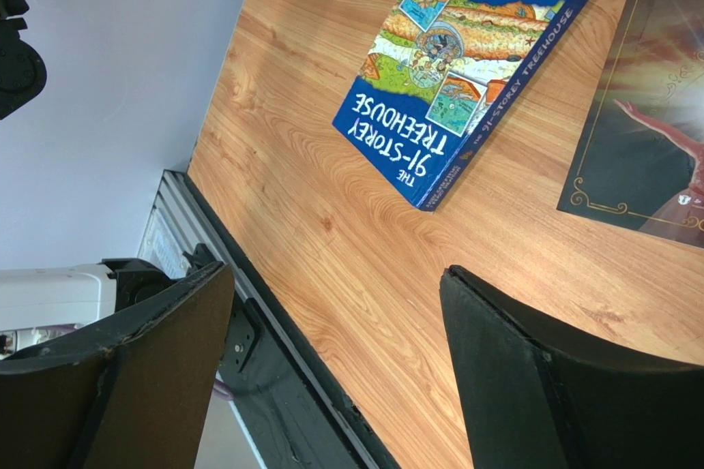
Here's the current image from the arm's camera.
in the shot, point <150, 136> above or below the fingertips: above
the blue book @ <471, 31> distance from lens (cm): 31.9
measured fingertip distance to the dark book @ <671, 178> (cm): 20.6
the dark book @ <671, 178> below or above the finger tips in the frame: above
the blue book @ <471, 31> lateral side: right
